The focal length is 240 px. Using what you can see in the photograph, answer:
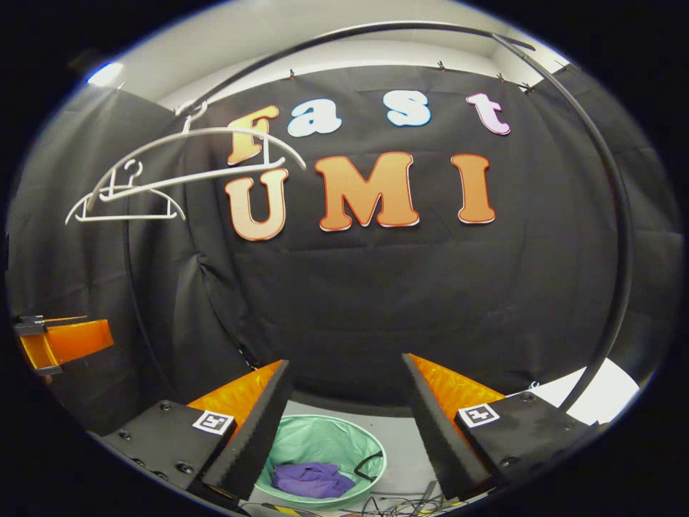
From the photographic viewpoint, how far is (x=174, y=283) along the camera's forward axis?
833mm

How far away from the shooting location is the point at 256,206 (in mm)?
899

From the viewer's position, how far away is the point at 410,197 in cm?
79.0

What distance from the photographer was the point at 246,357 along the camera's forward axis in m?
1.061

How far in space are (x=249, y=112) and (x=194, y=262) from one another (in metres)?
0.908

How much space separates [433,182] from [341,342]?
0.822 metres

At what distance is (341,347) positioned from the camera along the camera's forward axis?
93.6 centimetres

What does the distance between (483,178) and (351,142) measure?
0.543m

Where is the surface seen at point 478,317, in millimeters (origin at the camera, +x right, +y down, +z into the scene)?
(569, 280, 829)

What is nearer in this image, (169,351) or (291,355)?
(169,351)

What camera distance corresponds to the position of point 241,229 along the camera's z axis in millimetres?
929

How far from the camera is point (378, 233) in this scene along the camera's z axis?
829 millimetres

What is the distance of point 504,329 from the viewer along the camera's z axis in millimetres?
818

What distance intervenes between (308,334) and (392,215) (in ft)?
2.185

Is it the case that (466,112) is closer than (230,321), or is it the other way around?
(466,112)

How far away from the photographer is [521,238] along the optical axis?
0.736 meters

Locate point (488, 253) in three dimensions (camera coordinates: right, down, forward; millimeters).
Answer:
(562, -24, 775)

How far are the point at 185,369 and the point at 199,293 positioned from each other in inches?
16.69

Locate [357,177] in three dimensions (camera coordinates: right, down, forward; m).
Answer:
(0.051, -0.345, 0.811)

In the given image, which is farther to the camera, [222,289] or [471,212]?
[222,289]

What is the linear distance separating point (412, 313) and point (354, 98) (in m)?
1.082
